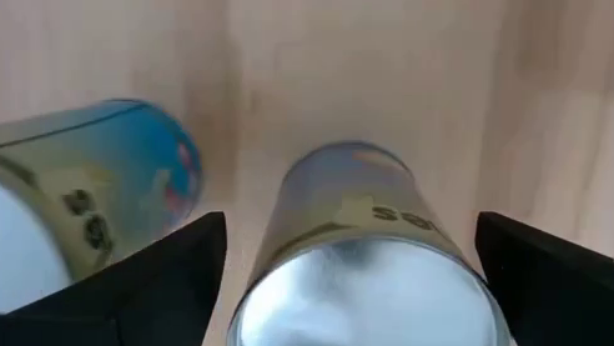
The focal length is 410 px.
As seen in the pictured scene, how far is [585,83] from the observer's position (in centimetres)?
16.4

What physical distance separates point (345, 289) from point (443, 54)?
0.12 meters

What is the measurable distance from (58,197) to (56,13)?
11.5 centimetres

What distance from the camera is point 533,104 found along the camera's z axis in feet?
0.55

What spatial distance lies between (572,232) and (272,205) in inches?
5.49

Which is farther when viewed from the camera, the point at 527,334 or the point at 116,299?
the point at 527,334

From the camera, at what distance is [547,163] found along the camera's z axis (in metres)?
0.17

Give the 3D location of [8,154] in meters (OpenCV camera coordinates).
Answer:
(-0.070, -0.004, 0.096)

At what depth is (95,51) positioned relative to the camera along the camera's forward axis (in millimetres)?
175

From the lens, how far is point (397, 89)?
17.0 cm

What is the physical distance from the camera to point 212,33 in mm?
170

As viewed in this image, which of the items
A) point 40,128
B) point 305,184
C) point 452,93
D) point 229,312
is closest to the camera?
point 40,128

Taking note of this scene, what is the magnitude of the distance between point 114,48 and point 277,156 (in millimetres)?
85

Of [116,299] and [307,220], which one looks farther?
[307,220]

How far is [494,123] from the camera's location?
0.17m

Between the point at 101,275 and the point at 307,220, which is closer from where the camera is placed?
the point at 101,275

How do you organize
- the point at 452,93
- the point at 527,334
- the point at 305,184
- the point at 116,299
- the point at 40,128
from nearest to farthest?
the point at 116,299 < the point at 527,334 < the point at 40,128 < the point at 305,184 < the point at 452,93

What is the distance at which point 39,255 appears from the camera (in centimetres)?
9.3

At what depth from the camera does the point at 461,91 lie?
0.554ft

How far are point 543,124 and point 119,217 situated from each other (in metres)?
0.17

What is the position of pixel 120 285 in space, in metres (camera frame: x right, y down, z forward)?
(-0.030, 0.018, 0.067)

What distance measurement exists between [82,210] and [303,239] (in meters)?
0.06

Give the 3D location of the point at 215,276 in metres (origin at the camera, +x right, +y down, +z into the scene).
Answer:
(-0.022, 0.025, 0.098)
